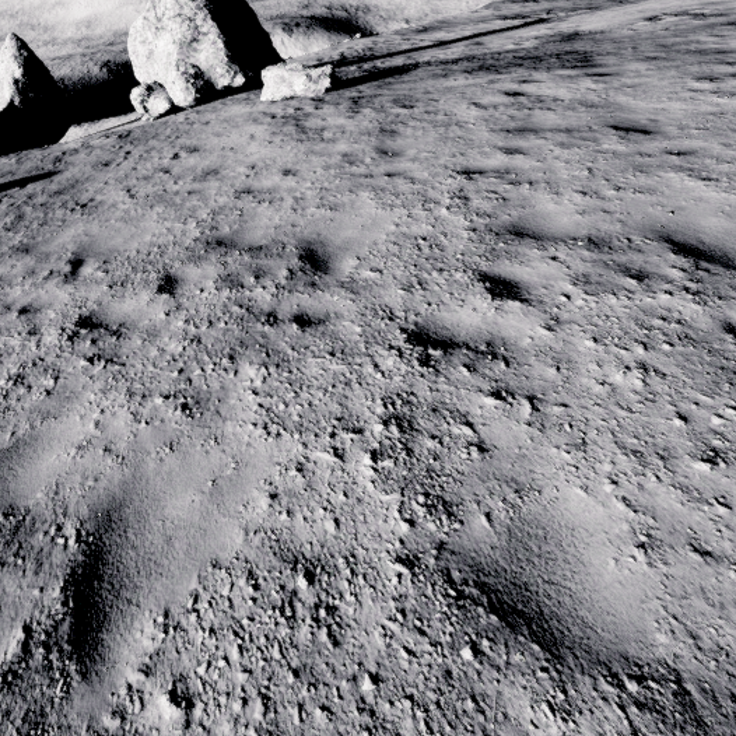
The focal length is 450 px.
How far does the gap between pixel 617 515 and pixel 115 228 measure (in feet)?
27.9

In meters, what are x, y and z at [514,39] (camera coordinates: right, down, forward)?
(6.36, -14.36, 18.95)

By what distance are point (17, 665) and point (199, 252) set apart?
5057 millimetres

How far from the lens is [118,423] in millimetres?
3895

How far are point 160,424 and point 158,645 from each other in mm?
1757

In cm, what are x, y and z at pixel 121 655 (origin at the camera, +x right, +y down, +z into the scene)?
(-138, 159, 254)

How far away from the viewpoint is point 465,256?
5.06 meters

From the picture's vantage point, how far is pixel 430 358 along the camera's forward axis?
3922 mm

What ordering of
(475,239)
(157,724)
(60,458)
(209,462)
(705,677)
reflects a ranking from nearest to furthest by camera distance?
(705,677) < (157,724) < (209,462) < (60,458) < (475,239)

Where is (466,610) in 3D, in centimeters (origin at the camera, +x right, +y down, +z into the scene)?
(52, 127, 248)

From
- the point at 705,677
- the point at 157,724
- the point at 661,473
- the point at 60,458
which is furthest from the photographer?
the point at 60,458

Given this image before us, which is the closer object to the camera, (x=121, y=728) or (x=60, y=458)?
(x=121, y=728)

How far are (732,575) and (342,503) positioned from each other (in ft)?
6.97

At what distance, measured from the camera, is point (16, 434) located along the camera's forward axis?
397 cm

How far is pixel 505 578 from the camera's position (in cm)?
256

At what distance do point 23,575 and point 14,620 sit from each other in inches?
11.6

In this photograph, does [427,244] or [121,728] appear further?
[427,244]

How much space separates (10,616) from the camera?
110 inches

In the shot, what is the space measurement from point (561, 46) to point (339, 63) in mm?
20867

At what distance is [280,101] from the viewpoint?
16.3 metres

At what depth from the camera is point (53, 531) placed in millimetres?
3189

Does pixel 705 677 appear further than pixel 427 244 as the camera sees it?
No

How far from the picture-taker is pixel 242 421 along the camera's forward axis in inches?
145
